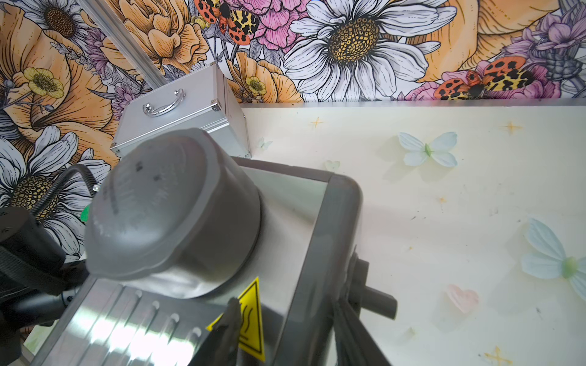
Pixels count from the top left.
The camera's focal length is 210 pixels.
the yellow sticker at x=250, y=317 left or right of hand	left
